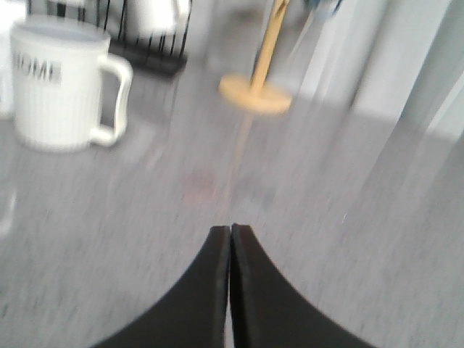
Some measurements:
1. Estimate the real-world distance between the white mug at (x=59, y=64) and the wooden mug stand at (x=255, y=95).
About 371 millimetres.
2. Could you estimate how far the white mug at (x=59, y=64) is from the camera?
About 307 millimetres.
